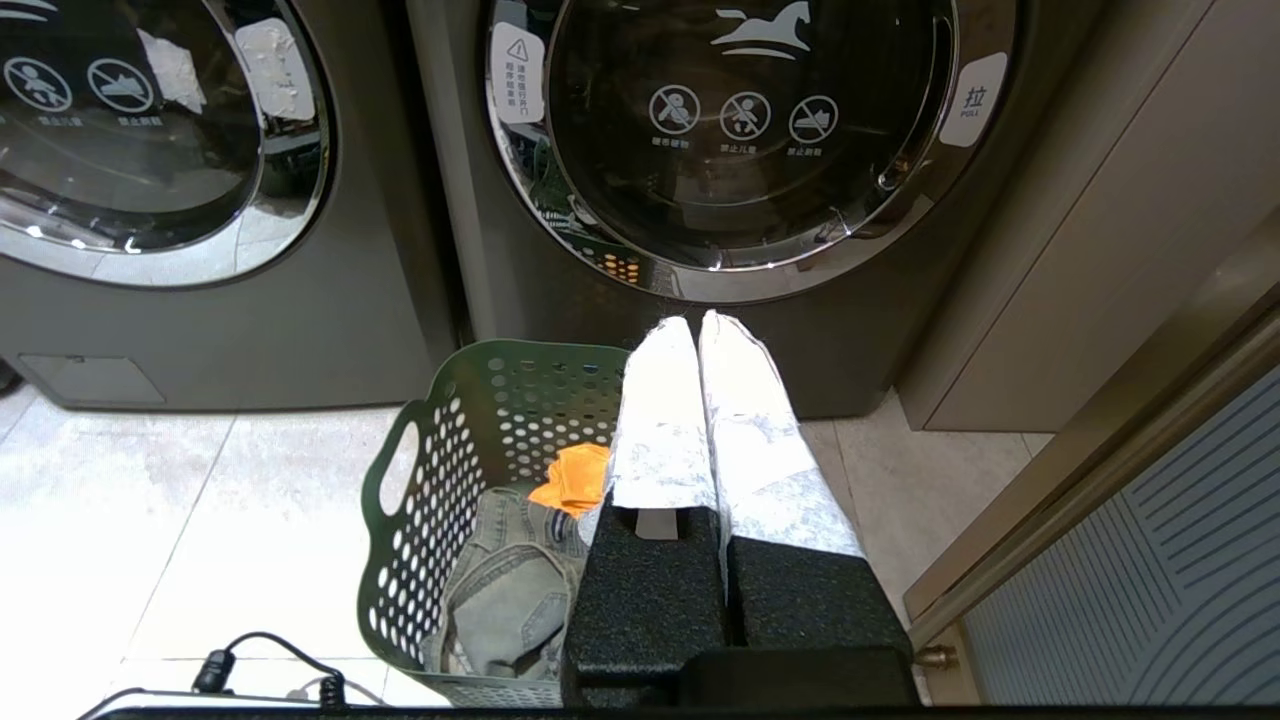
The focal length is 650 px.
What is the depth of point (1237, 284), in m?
0.448
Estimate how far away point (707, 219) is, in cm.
78.0
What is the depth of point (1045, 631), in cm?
64.6
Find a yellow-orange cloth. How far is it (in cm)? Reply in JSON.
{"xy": [575, 476], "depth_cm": 86.2}
